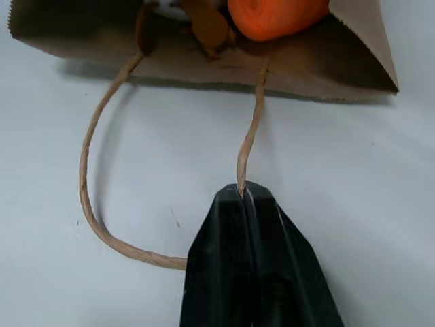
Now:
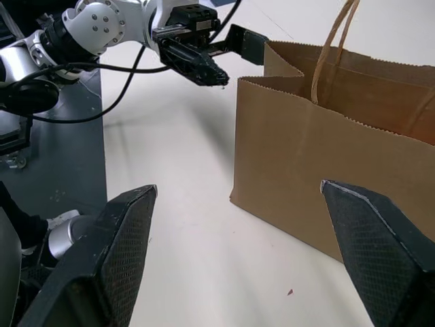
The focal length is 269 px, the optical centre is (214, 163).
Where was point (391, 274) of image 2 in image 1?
on the gripper
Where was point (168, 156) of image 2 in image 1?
out of view
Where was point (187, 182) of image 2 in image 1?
out of view
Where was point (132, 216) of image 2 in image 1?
on the gripper
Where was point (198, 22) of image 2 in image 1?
out of view
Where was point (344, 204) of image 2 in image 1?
on the gripper
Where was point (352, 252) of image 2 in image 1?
on the gripper
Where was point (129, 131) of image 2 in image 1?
out of view
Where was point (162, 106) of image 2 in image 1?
out of view
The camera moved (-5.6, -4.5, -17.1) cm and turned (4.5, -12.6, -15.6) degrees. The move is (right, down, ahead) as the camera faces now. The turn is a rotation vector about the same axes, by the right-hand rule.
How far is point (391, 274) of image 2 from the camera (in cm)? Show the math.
In image 1: it moves with the camera, so can't triangulate
Estimated depth: about 6.3 cm
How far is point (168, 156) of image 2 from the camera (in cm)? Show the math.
In image 1: out of view, so can't triangulate
Estimated depth: about 35.3 cm
